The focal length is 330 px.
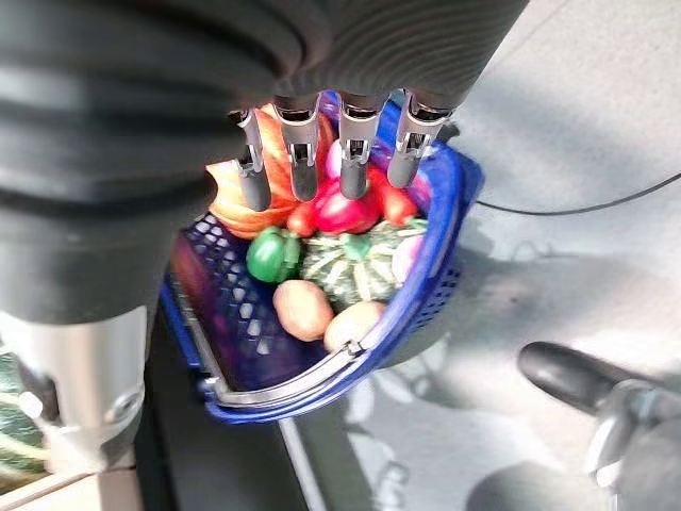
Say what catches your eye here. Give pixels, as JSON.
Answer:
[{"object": "basket", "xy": [318, 382]}]

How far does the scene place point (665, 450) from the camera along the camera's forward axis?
0.229 m

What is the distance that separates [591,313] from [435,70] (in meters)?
0.566

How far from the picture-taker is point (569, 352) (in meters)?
0.475

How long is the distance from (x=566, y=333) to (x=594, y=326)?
0.119ft

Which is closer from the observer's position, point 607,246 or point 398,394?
point 607,246

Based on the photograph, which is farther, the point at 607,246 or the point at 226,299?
the point at 607,246

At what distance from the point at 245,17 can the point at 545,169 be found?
0.649m

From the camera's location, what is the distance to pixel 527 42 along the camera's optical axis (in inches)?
24.33

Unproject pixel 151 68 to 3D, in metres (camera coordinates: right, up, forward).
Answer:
(-0.022, 0.026, 0.043)

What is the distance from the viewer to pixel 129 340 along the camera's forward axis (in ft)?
0.201

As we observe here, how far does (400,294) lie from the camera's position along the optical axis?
26.4cm

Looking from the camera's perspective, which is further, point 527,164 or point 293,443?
point 293,443

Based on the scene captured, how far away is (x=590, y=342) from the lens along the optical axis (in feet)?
1.618

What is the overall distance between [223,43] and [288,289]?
1.358 ft

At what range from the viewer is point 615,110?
0.528 meters

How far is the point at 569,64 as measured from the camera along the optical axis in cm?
57.5

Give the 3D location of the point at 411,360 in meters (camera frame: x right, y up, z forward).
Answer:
(0.159, -0.160, 0.618)
